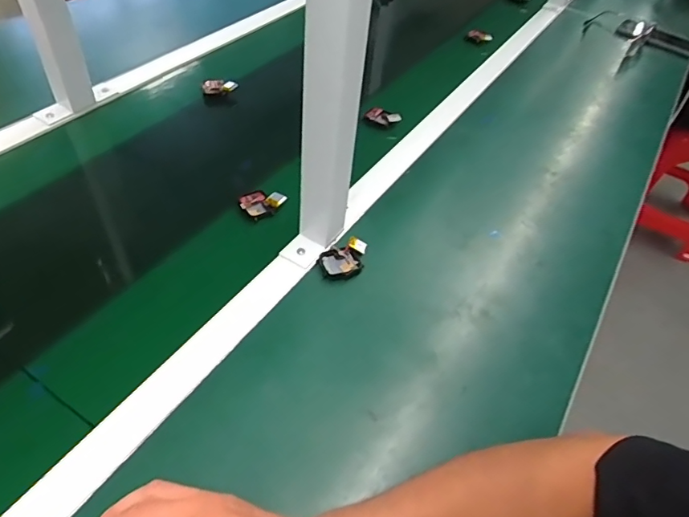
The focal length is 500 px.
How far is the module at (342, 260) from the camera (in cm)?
56.7
